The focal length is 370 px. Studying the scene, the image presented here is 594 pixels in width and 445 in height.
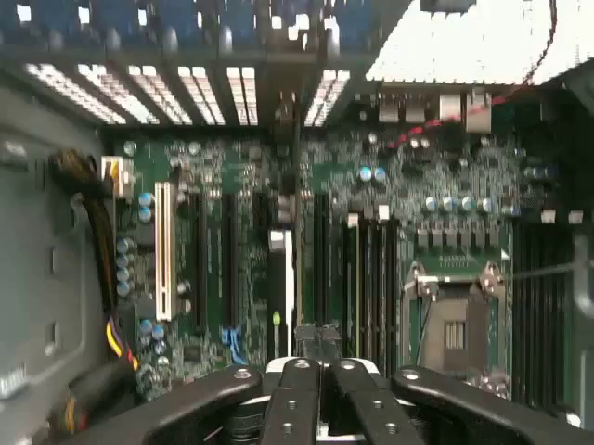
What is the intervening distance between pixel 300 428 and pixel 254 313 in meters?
0.175

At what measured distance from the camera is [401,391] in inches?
3.83

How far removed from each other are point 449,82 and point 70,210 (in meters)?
0.230

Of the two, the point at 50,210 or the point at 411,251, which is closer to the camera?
the point at 50,210

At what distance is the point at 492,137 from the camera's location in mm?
260

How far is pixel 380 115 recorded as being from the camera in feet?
0.777

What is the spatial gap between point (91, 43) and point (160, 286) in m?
0.143

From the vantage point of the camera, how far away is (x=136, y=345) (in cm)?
23.4

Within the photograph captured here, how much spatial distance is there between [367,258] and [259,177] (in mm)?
91

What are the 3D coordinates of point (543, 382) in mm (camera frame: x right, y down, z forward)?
(178, 112, 260)

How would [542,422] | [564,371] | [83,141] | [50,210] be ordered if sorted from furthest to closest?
[564,371] → [83,141] → [50,210] → [542,422]

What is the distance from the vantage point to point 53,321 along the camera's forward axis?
18.2 cm

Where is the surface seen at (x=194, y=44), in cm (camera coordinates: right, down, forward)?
(-3.8, -6.8, 13.6)

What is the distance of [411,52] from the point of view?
0.583ft

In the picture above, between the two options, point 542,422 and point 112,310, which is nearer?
point 542,422

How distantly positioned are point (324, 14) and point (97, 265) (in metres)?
0.194

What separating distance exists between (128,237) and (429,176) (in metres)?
0.209

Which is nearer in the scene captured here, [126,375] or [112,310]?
[126,375]

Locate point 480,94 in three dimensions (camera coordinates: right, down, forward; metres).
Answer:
(0.116, -0.084, 0.228)

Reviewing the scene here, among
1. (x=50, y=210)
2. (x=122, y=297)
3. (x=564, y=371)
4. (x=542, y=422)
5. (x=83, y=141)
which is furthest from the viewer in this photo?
(x=564, y=371)

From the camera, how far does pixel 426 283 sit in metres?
0.251

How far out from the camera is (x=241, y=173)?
24.5 centimetres

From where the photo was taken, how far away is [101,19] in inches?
4.98
